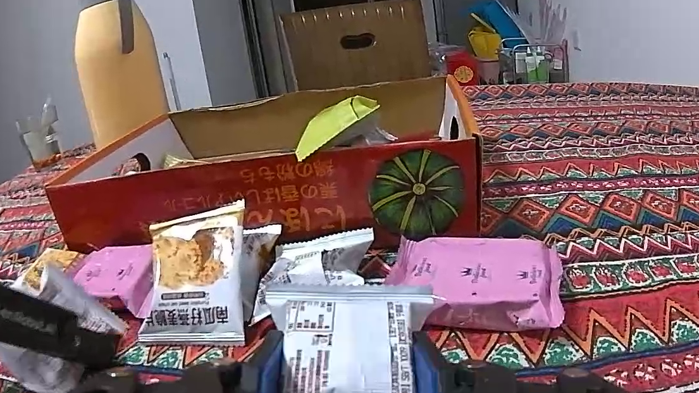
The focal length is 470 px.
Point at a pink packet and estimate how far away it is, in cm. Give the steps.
Location: (496, 284)
Opposite edges: (386, 283), (559, 285)
Span in the image = √((559 − 386)² + (285 − 283)²) = 173 px
Physical span ≈ 8.7 cm
Depth = focal length × physical span / span in the image = 470 × 8.7 / 173 = 23.6 cm
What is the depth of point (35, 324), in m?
0.127
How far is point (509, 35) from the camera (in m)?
2.443
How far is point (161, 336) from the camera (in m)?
0.239
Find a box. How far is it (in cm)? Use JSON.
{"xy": [253, 142], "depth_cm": 52.0}
